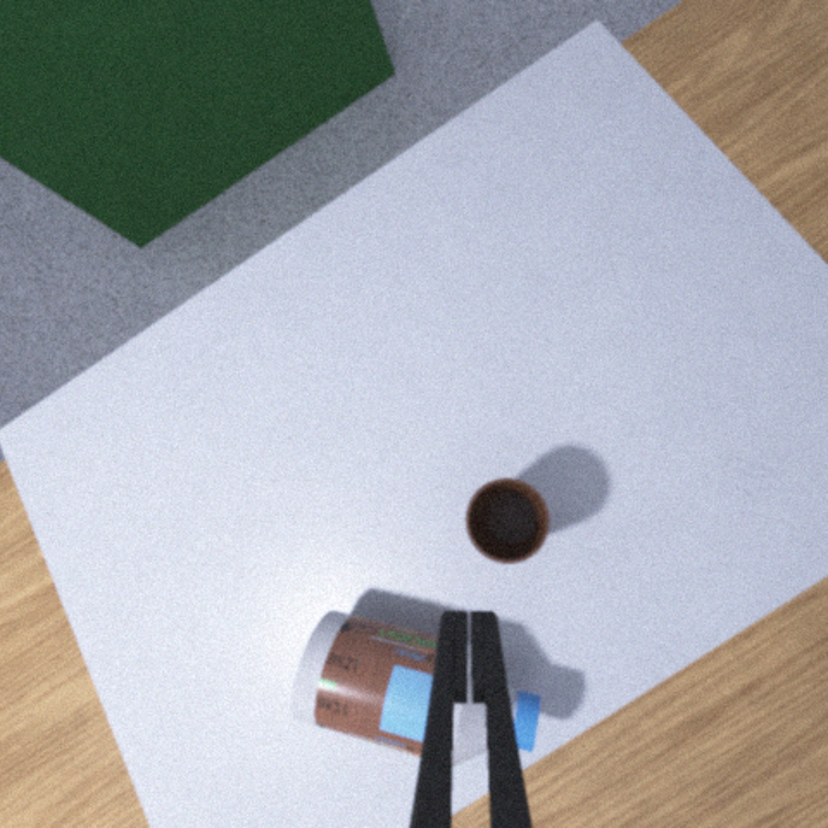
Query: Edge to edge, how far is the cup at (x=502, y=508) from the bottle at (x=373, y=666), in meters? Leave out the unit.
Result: 0.059
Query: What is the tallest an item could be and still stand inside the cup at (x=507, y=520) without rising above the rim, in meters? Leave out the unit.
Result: 0.058
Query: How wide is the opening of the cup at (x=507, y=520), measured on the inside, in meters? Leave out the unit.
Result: 0.045
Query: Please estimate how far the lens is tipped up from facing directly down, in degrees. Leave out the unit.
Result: 17
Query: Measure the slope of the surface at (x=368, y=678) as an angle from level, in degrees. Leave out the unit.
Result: 19
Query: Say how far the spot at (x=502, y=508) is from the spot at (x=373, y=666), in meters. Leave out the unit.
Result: 0.129
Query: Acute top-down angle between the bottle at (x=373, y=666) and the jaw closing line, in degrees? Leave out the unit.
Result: 12
